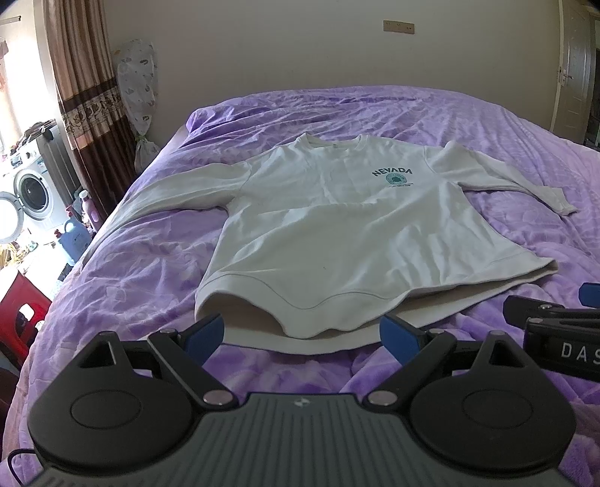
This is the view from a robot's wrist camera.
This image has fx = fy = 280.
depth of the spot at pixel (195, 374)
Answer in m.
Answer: ~0.069 m
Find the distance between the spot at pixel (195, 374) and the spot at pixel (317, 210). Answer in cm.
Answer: ~39.9 cm
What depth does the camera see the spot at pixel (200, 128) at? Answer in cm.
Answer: ~88.4 cm
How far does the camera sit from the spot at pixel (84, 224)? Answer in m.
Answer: ~1.491 m
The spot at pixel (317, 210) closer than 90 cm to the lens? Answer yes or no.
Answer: Yes
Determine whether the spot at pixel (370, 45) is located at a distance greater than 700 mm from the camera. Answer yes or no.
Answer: Yes
